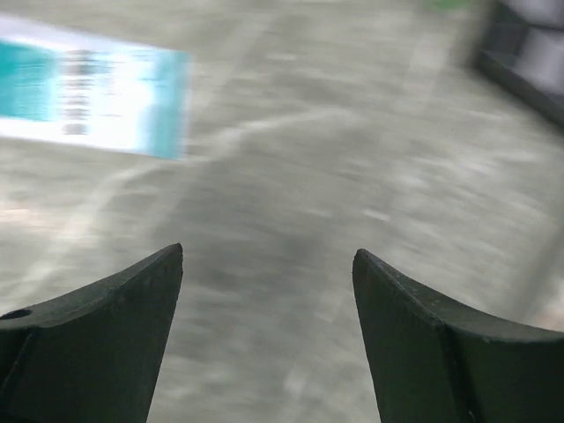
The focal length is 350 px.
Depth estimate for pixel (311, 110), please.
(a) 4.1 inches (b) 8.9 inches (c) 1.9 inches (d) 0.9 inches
b
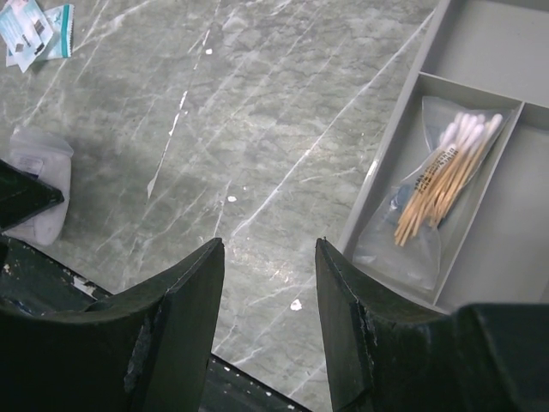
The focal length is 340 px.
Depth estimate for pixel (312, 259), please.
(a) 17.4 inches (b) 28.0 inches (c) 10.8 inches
c
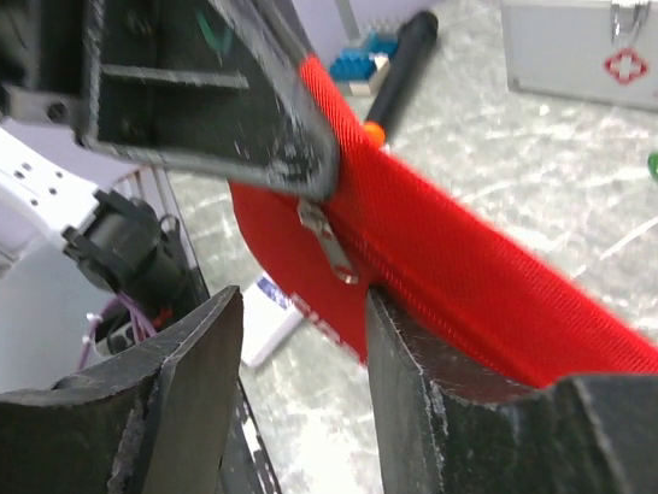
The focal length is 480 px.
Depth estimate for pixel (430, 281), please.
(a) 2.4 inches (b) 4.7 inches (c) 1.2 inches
b
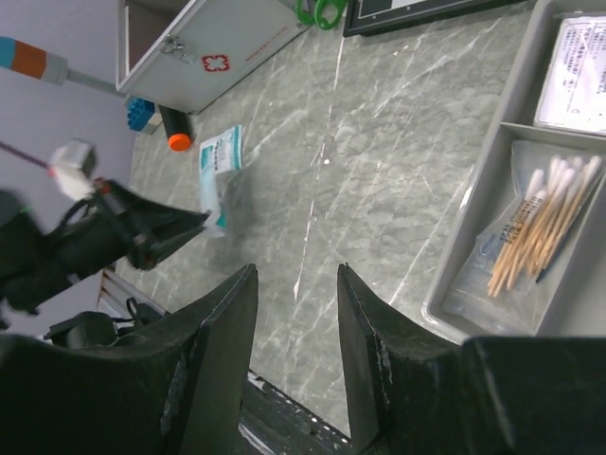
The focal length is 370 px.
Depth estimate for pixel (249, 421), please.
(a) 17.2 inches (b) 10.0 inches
a
